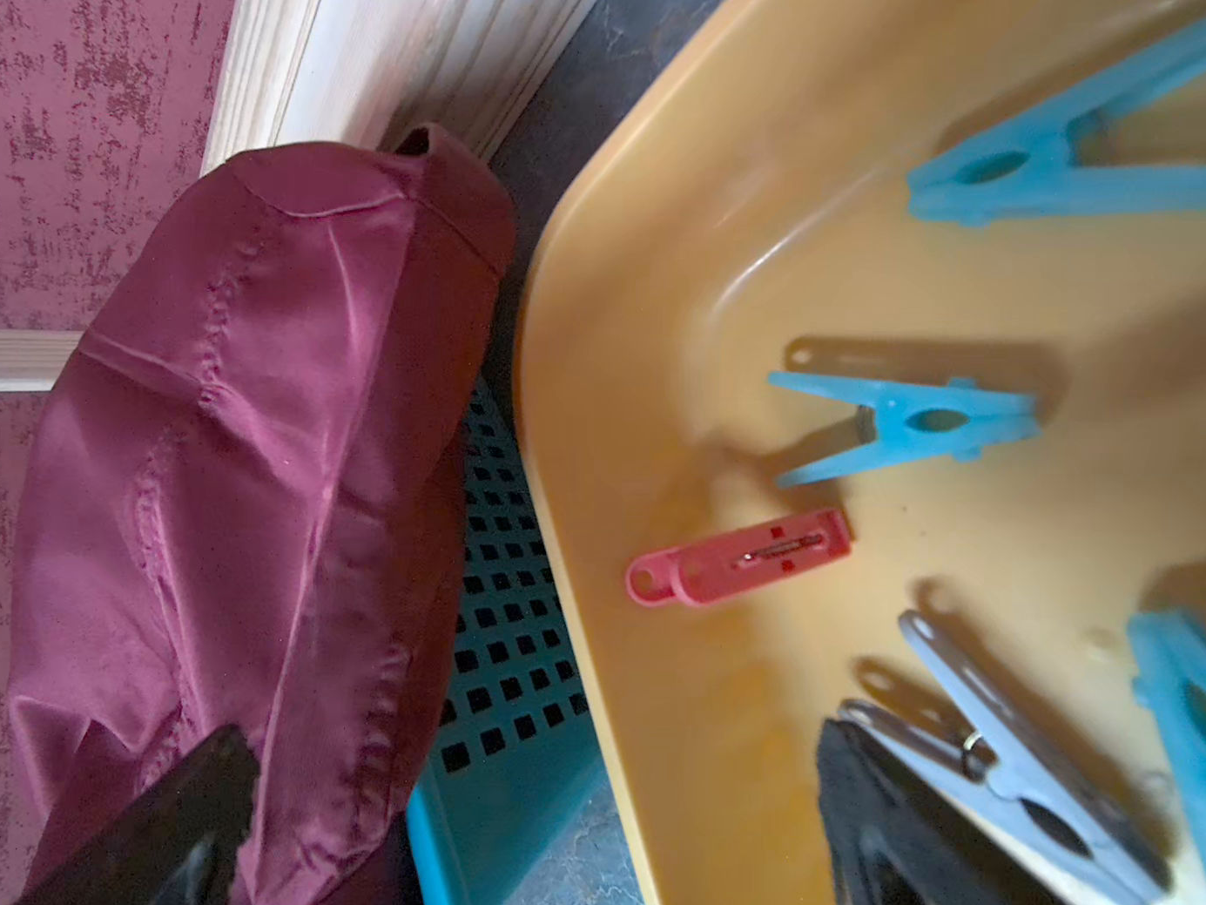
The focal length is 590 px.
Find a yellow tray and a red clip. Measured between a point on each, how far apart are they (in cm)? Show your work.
Yellow tray: pixel (738, 255), depth ≈ 16.4 cm
Red clip: pixel (704, 571), depth ≈ 13.0 cm
Offset across the image ≈ 7.7 cm
Depth offset = 16.4 - 13.0 = 3.4 cm
Straight-line distance = √(offset across the image² + depth offset²) = √(7.7² + 3.4²) = 8.4 cm
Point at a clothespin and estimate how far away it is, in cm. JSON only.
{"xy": [1011, 172], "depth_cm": 12.0}
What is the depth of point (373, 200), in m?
0.15
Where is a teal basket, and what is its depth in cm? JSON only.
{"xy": [512, 774], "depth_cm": 16.0}
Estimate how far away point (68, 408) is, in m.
0.21
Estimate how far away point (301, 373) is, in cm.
15.7
